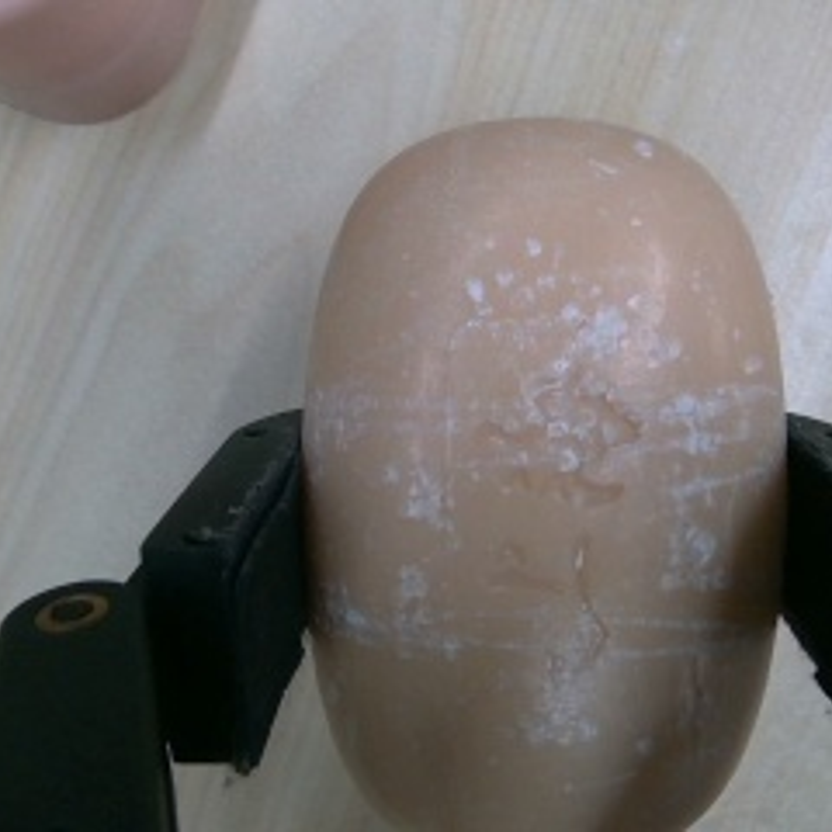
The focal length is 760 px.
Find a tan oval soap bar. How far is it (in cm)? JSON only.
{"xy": [546, 414], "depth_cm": 7.3}
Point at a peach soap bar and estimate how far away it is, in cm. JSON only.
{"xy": [71, 60], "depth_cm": 11.2}
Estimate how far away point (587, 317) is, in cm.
7.4
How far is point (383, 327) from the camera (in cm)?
7.7
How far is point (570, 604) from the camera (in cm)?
7.4
